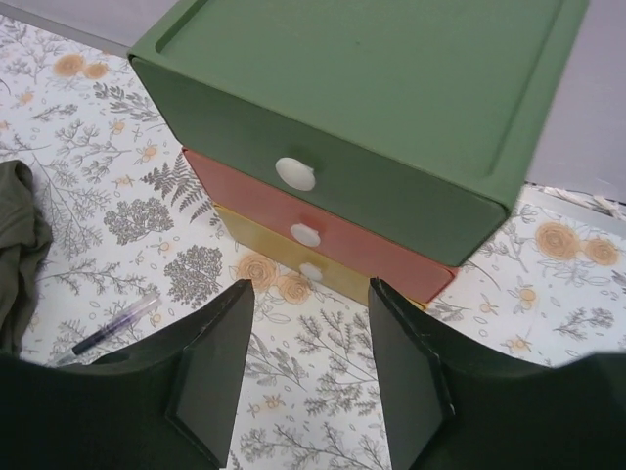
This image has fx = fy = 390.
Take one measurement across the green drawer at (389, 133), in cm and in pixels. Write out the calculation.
Real size ≈ 18.8 cm
Edges: (174, 133), (539, 133)
Size in the image = 539 - 174 = 365 px
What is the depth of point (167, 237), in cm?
38.8
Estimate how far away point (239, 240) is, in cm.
37.4
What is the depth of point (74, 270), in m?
0.377
